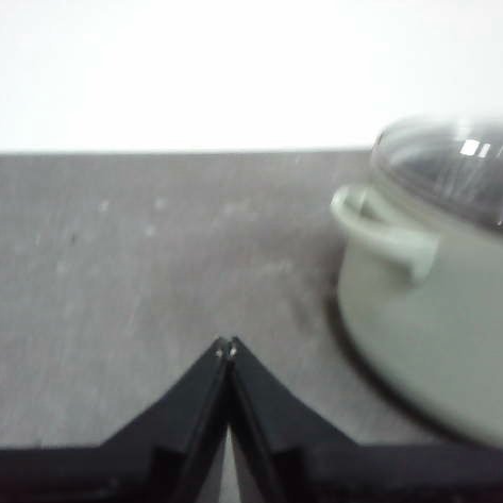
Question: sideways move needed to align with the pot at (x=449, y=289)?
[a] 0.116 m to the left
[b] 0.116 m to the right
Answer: b

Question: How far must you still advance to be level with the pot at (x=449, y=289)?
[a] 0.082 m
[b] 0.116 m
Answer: b

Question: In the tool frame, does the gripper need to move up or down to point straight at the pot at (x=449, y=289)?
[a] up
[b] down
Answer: b

